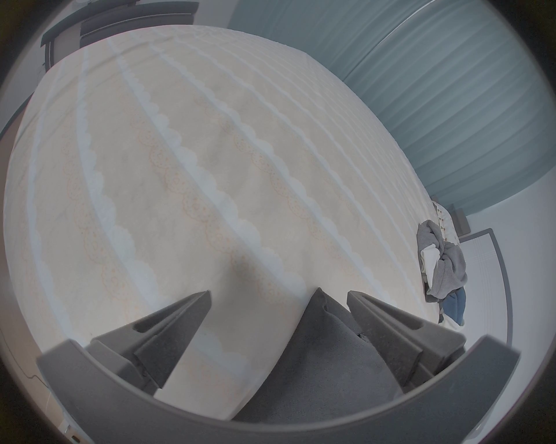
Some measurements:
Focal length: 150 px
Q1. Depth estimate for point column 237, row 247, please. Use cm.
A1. Around 11 cm.

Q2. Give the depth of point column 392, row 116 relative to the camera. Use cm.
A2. Around 87 cm.

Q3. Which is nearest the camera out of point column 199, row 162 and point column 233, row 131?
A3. Point column 199, row 162.

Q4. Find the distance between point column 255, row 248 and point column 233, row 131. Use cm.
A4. Around 12 cm.

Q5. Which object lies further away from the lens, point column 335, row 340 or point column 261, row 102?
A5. Point column 261, row 102.

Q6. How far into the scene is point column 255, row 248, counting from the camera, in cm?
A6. Around 11 cm.

